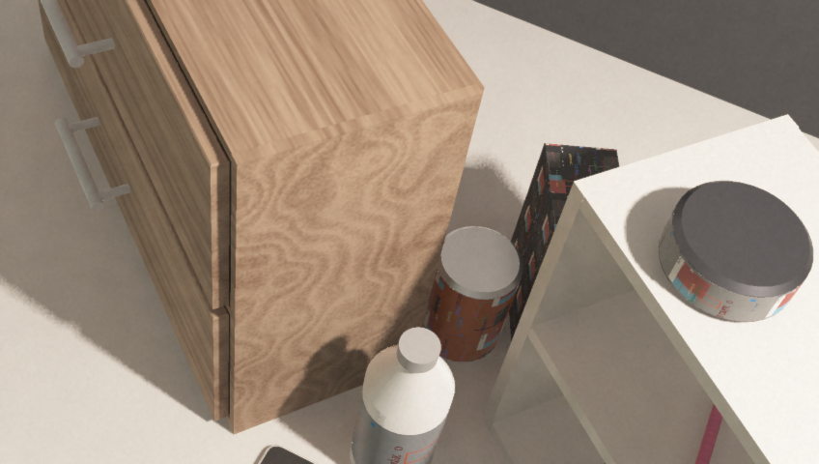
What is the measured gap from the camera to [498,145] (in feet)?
3.771

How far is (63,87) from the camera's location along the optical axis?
1.119 meters

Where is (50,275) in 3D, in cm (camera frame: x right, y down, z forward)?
(-31.8, 3.9, 98.4)

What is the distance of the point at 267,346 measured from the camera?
827 millimetres

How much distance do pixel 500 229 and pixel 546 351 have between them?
0.951ft

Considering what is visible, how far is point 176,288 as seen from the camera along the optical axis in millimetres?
884

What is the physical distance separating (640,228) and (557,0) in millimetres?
601

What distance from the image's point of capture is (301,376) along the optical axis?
2.928 feet

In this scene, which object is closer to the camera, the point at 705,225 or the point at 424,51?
the point at 705,225

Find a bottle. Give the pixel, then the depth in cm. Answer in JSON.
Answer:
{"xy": [403, 402], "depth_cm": 79.9}

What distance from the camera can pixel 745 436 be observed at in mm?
613

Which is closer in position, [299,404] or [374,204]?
[374,204]

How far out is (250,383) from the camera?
86.0 cm

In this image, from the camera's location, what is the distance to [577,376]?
79.7 cm

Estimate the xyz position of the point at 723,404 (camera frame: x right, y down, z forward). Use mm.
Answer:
(176, 97, 623)

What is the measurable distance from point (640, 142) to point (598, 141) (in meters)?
0.047

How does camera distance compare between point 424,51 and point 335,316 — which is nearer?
point 424,51

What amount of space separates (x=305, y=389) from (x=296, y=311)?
127 millimetres
